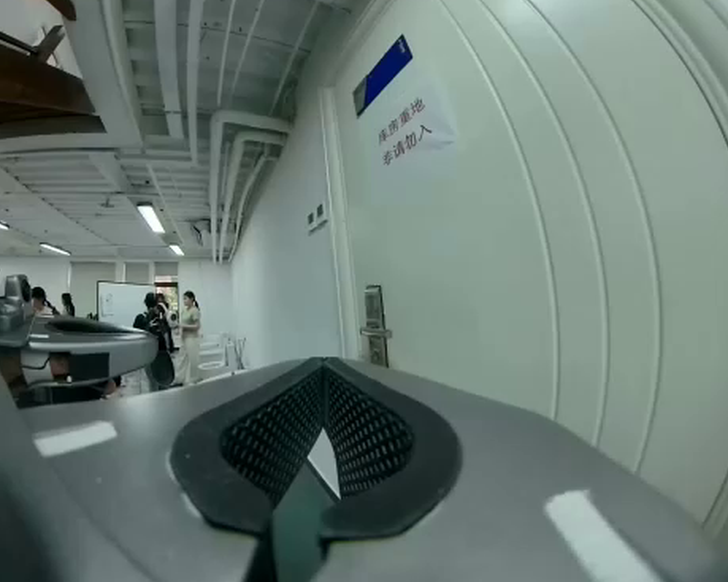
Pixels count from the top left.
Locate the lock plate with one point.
[373, 324]
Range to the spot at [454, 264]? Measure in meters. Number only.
0.486
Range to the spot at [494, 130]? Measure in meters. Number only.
0.360
